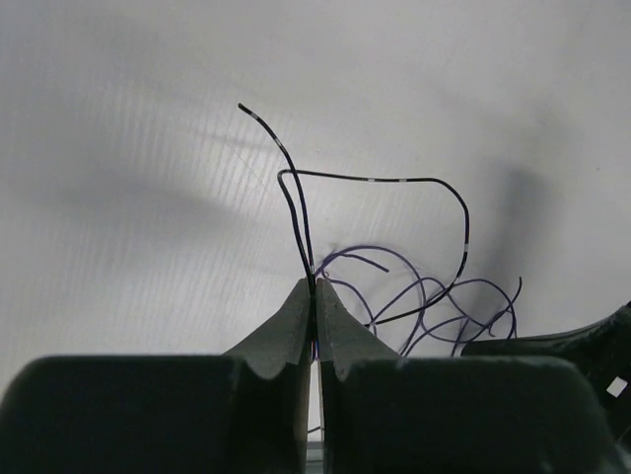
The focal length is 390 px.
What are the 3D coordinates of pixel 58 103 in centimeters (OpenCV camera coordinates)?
(-11.3, -6.1, 16.6)

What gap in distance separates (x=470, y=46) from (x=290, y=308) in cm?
21.7

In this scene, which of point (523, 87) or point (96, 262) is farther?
point (523, 87)

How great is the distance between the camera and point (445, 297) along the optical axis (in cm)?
28.8

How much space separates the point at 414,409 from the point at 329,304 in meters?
0.08

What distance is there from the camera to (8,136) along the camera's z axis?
16.3 centimetres

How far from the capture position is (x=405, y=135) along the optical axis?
23.8cm

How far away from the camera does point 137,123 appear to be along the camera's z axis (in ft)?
0.59

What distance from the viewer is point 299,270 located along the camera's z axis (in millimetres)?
234

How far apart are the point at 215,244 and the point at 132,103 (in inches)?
3.11

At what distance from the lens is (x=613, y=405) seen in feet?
0.68

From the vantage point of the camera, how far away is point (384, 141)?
0.766ft

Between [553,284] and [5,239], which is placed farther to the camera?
[553,284]

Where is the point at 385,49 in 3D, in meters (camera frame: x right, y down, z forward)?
(0.038, -0.109, 0.218)

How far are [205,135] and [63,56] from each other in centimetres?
6.6

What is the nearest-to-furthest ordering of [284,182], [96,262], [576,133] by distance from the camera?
[96,262] → [284,182] → [576,133]

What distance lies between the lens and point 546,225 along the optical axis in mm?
312

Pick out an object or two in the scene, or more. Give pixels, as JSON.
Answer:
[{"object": "black cable", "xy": [394, 180]}]
